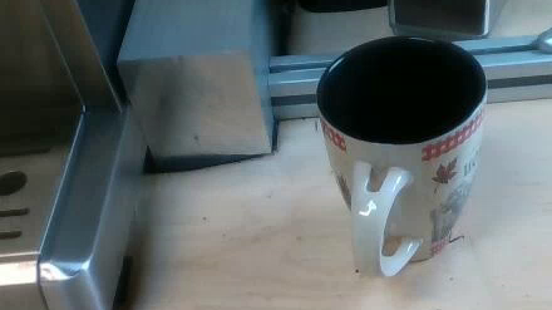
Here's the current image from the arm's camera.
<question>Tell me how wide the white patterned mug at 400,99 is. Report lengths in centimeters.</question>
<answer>Measured across, the white patterned mug at 400,99 comes to 7.2 cm.</answer>
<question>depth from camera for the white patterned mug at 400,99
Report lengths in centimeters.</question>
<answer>The camera is separated from the white patterned mug at 400,99 by 41.6 cm.</answer>
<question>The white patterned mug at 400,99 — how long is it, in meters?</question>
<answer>The estimated length of the white patterned mug at 400,99 is 0.117 m.</answer>
